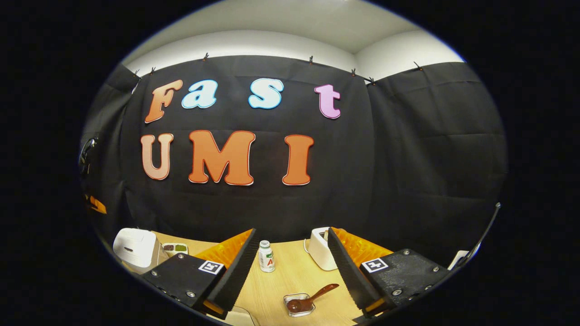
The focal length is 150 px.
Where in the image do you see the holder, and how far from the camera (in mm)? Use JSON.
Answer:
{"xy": [320, 248], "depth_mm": 508}

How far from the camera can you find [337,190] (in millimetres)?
875

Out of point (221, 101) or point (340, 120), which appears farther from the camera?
point (340, 120)

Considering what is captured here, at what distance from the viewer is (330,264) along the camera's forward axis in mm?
435

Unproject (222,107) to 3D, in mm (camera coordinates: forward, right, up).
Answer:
(678, -377, 366)

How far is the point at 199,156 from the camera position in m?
0.658

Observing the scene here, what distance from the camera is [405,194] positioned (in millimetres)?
637

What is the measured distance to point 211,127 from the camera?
0.669m

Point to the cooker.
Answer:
(135,246)

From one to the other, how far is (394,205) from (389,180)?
0.608 ft

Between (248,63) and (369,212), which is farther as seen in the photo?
(369,212)

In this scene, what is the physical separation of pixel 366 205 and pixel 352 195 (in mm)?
182

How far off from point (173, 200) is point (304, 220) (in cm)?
82.3

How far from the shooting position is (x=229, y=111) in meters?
0.688

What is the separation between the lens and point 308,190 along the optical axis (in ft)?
2.715

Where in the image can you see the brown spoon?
(312,296)

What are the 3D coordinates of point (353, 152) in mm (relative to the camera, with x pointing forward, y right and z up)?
(885, 408, 101)

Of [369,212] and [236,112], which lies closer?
[236,112]

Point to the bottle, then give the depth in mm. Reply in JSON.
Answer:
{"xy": [266, 256], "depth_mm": 434}

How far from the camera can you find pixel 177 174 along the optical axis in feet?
2.070

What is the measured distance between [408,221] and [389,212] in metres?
0.164
